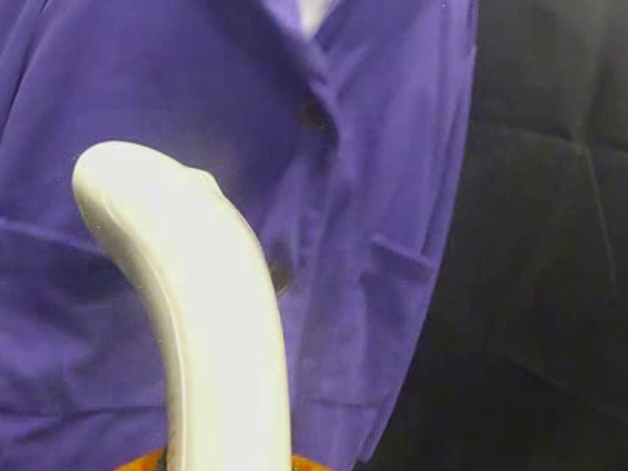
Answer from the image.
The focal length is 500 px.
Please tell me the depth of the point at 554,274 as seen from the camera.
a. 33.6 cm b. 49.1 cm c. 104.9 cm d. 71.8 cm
d. 71.8 cm
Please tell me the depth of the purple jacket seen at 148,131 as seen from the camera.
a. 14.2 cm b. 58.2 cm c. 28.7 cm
c. 28.7 cm
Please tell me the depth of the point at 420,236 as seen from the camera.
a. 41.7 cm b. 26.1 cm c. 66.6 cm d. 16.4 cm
a. 41.7 cm
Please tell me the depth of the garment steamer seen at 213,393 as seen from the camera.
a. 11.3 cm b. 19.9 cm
a. 11.3 cm
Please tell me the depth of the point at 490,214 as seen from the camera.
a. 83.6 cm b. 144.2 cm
a. 83.6 cm
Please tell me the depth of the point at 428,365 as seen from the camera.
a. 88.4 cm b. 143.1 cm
a. 88.4 cm
